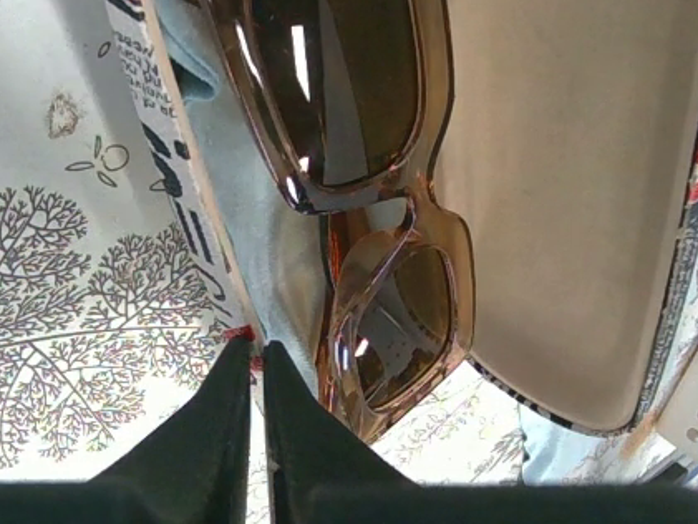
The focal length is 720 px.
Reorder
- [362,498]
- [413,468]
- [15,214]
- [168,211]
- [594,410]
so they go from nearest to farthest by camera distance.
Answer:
[362,498] < [15,214] < [168,211] < [594,410] < [413,468]

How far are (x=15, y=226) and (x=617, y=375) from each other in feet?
0.42

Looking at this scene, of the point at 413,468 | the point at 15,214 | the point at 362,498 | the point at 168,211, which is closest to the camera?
the point at 362,498

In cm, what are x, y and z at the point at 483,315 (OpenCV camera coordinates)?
(3.2, 1.3, 17.9)

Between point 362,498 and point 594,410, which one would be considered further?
point 594,410

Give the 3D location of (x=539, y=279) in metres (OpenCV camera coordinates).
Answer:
(0.041, 0.004, 0.162)

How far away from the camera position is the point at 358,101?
0.13 meters

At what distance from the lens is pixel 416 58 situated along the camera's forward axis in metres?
0.14

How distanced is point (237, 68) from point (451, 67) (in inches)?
1.81

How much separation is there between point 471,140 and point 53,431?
0.365 ft

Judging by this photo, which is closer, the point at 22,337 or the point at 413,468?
the point at 22,337

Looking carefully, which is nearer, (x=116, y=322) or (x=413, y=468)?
(x=116, y=322)

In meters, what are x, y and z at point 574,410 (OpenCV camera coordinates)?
(0.053, 0.035, 0.176)

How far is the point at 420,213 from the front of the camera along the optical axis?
158 mm

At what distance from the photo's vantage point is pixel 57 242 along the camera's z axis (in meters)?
0.13

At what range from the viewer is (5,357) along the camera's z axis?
0.14 m

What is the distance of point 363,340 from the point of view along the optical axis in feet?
0.55

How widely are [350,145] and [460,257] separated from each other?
4.7 centimetres

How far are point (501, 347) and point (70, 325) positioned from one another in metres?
0.10

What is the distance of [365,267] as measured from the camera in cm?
16.1

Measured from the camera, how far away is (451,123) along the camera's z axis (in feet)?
0.50

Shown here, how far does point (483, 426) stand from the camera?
1.008 feet
